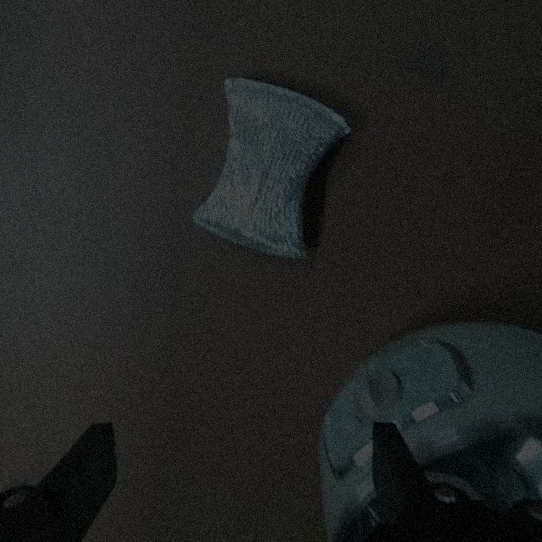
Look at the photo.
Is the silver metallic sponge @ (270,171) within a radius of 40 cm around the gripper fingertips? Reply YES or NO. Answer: YES
